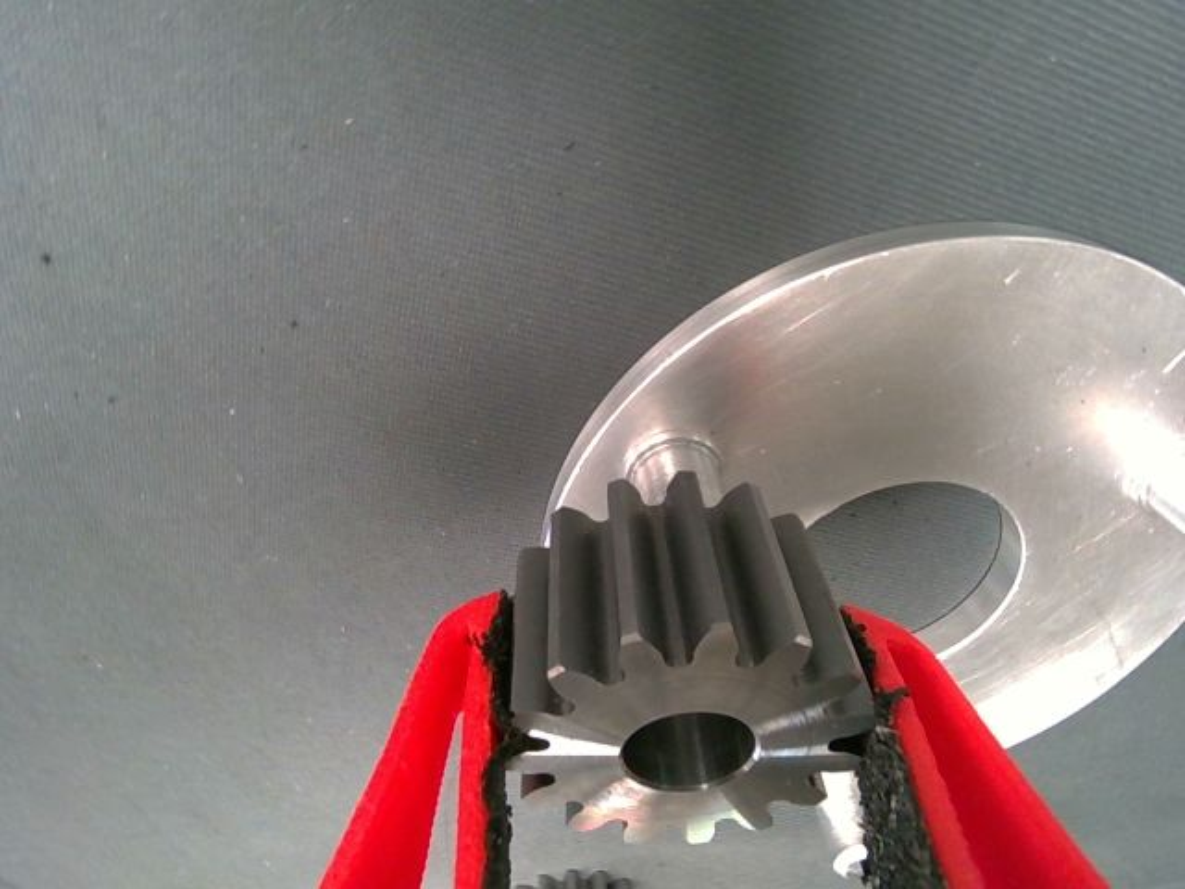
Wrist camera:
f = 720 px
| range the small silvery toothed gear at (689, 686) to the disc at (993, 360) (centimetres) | 8 |
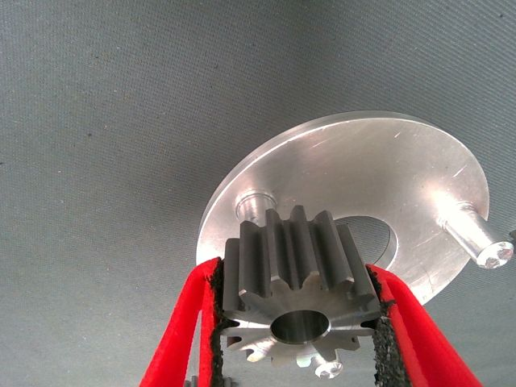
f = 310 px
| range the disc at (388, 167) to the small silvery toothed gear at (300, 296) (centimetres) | 7 |
